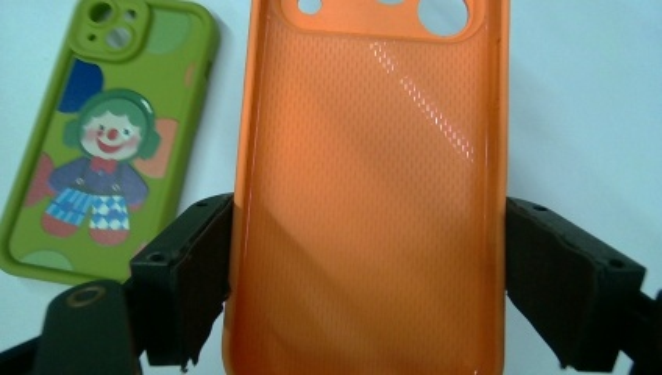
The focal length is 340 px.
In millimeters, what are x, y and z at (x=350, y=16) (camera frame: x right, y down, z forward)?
(6, -47, 92)

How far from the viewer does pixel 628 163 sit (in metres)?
0.167

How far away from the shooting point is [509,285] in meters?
0.082

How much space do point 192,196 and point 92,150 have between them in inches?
2.04

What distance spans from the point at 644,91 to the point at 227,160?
0.713ft

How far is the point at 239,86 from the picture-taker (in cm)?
18.0

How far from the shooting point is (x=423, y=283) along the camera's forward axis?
0.085 metres

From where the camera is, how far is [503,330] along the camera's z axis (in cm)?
8.2

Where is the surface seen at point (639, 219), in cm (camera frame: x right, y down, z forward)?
(14.9, 1.5, 16.2)

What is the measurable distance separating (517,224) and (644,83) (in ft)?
0.542

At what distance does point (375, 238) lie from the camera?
8.7 centimetres

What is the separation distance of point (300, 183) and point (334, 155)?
0.038 feet

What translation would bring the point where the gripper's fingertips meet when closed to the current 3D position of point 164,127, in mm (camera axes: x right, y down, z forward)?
(-90, -38, 53)

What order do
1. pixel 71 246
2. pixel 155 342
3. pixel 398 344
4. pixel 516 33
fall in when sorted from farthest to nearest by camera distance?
pixel 516 33, pixel 71 246, pixel 398 344, pixel 155 342

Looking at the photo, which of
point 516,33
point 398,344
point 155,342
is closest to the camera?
point 155,342

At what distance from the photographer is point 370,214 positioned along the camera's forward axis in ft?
0.288

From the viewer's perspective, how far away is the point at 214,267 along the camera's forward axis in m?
0.074

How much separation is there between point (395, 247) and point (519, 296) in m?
0.030

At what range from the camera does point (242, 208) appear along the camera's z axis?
3.29 inches

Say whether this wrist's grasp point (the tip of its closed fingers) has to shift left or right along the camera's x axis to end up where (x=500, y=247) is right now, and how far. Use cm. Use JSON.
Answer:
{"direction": "right", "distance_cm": 3.3}

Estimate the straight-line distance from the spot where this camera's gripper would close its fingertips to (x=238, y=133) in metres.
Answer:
0.092

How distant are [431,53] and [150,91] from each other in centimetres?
14.2

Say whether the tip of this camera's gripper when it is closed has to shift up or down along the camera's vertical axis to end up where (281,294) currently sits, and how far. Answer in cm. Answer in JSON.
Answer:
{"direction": "down", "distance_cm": 1.9}

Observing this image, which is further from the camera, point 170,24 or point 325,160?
point 170,24

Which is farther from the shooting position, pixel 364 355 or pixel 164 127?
pixel 164 127

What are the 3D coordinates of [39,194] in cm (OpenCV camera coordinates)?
(-13.9, 0.3, 16.0)

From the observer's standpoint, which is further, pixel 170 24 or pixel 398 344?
pixel 170 24
